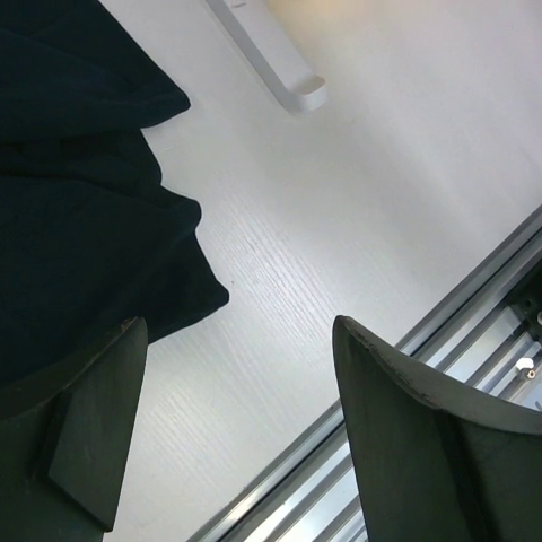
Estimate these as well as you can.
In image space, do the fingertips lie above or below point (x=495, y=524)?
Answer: Above.
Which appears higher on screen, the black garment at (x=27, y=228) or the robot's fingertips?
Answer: The black garment at (x=27, y=228).
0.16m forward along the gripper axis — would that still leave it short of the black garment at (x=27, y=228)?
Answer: Nope.
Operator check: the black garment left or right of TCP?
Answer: left
